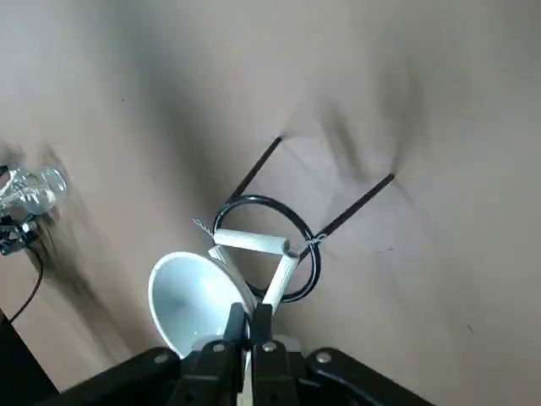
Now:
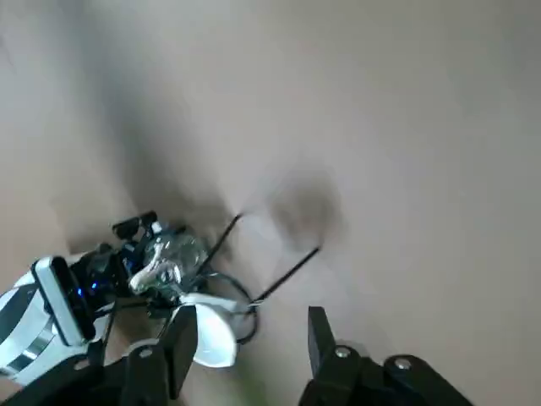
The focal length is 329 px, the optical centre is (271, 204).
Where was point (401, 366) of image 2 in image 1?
on the gripper
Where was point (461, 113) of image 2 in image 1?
out of view
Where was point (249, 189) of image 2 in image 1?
[294, 99]
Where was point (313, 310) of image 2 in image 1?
on the gripper
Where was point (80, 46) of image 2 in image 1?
out of view
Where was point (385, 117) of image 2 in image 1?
out of view
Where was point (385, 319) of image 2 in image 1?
[485, 269]
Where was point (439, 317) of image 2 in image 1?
out of view
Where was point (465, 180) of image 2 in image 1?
out of view
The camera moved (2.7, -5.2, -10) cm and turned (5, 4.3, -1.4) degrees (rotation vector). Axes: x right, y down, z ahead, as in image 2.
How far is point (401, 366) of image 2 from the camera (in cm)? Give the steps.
Match in image 1: it moves with the camera, so can't triangulate
Estimated depth ≈ 9.7 cm
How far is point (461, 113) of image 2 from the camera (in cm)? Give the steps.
Match in image 1: out of view, so can't triangulate
Estimated depth ≈ 29.3 cm
